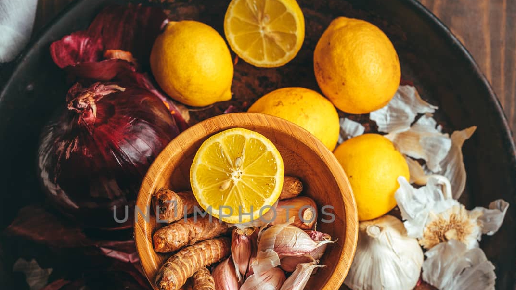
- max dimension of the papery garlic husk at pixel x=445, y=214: 72 mm
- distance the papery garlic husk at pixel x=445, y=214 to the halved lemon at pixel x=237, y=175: 167 mm
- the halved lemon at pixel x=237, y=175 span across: 54 mm
